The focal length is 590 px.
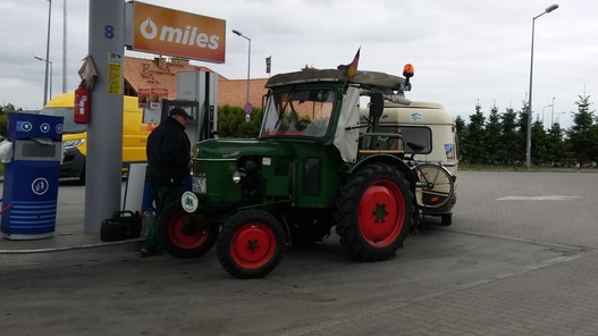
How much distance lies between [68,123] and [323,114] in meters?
11.5

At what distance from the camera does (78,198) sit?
45.8ft

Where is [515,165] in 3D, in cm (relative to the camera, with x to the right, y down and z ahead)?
(1330, -17, 3540)

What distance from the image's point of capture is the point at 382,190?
7631 millimetres

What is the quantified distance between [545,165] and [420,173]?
1160 inches

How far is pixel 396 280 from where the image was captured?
670cm

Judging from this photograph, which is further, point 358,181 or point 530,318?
point 358,181

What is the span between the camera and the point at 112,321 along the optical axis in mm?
5121

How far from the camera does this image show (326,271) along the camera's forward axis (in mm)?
7155

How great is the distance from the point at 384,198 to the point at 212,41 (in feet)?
13.3

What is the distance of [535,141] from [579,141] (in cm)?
318

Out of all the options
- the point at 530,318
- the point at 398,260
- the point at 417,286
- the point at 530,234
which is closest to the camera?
the point at 530,318

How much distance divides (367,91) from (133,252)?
12.6ft

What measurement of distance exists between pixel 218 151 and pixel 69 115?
37.9 ft

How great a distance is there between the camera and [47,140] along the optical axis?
8043mm

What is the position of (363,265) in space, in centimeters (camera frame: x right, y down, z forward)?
(83, 124, 751)

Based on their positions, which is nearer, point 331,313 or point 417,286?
point 331,313

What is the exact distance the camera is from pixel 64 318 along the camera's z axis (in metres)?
5.20

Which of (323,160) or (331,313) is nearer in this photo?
(331,313)

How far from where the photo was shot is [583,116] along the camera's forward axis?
119 ft

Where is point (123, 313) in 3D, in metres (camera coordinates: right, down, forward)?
(-1.56, 1.30, 5.34)

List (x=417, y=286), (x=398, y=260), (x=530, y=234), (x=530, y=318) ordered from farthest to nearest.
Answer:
1. (x=530, y=234)
2. (x=398, y=260)
3. (x=417, y=286)
4. (x=530, y=318)

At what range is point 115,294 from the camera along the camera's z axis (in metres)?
5.97
